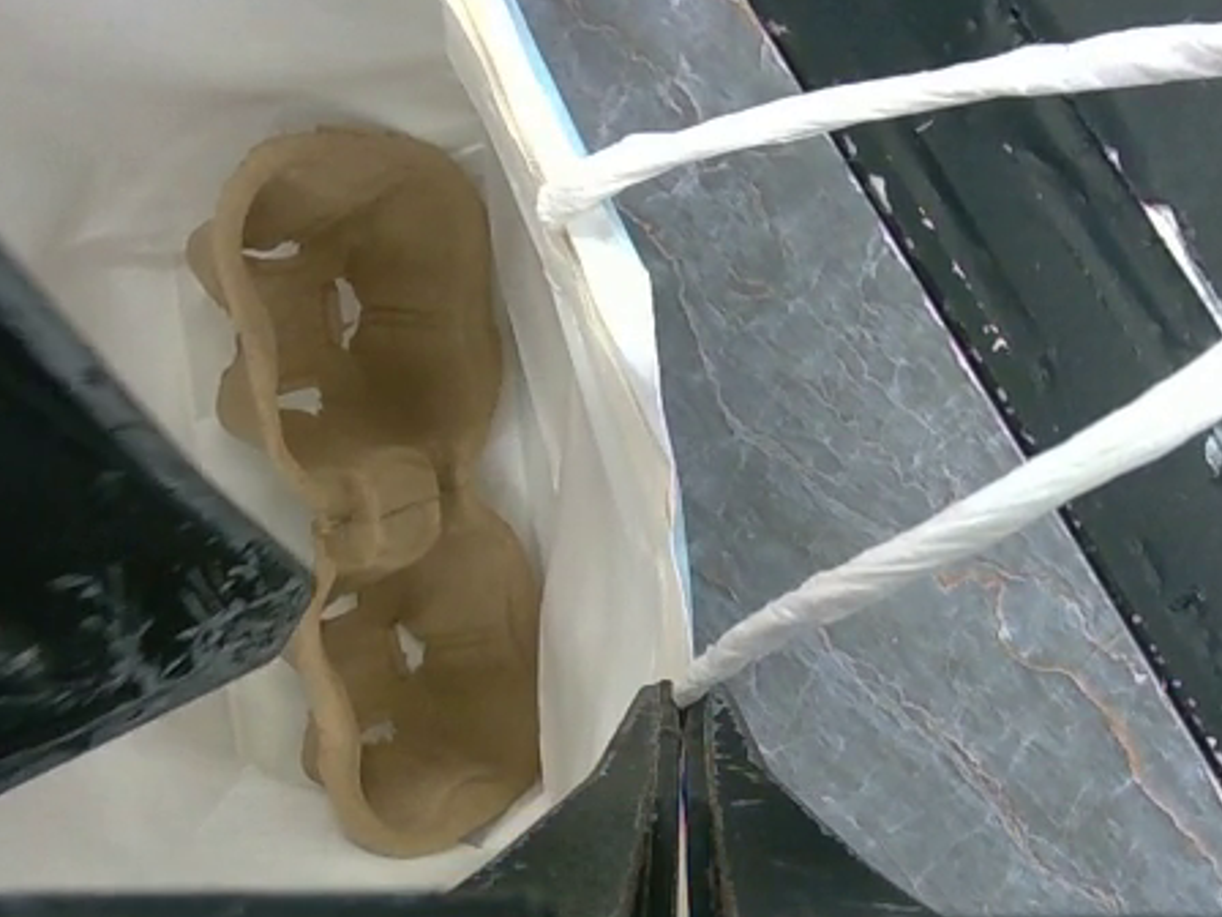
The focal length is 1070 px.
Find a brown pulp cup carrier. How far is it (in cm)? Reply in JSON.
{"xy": [334, 216], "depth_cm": 30.1}
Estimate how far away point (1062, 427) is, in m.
0.32
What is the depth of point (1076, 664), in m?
0.32
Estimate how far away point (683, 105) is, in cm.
35.0
